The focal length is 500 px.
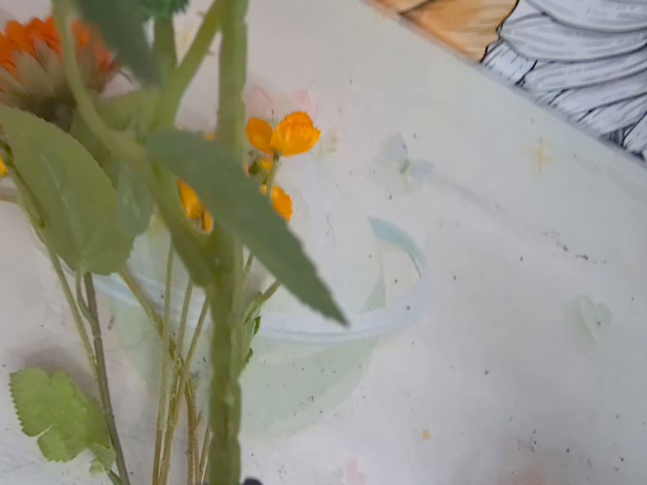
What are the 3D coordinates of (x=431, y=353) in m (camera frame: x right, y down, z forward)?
(0.071, 0.073, 0.376)

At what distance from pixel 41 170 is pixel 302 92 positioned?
0.717 feet

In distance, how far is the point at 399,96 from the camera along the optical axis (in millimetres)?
437

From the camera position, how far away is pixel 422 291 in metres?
0.39

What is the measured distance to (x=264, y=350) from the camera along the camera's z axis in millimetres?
315

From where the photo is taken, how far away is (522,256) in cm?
44.6

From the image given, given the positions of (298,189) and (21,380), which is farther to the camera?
(298,189)

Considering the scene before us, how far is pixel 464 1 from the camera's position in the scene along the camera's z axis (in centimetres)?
47.5

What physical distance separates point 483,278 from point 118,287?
10.97 inches

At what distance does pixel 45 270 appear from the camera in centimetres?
26.4

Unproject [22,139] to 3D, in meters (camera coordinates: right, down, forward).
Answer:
(-0.147, -0.047, 0.219)

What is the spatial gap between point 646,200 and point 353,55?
1.049 ft

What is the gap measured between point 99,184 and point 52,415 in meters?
0.11

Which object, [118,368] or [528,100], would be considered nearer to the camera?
[118,368]

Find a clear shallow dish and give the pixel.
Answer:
[378,326]

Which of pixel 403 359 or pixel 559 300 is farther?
pixel 559 300

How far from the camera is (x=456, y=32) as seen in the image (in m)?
0.50

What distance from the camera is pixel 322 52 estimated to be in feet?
1.35
